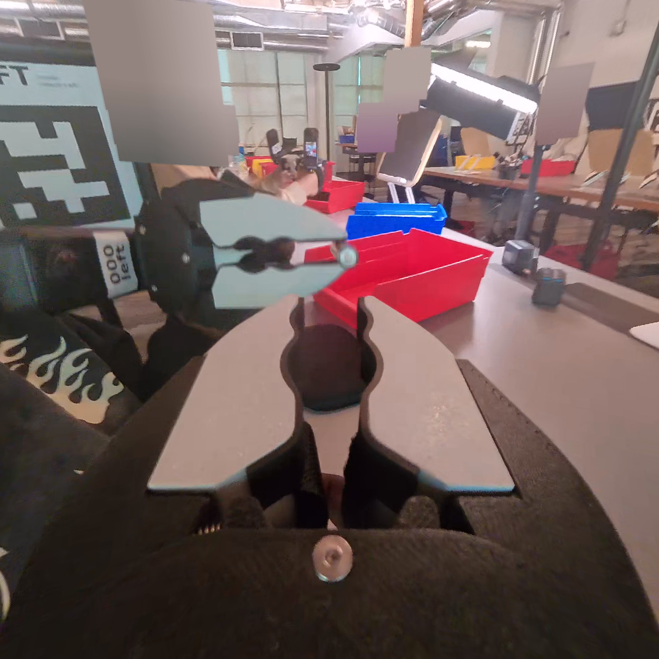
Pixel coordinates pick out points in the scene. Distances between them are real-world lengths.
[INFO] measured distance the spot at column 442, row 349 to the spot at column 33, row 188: 60 cm
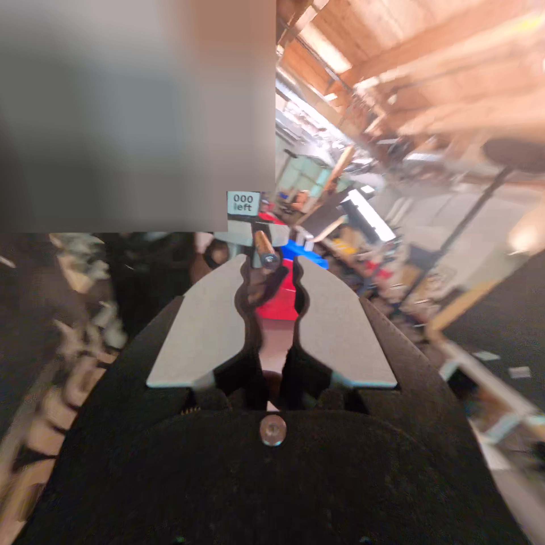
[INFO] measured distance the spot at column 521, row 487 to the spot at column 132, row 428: 85 cm
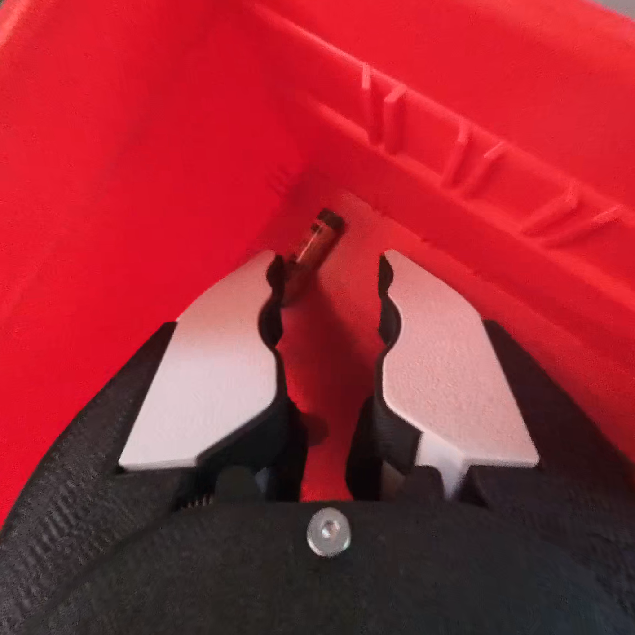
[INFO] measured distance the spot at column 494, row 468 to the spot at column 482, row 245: 7 cm
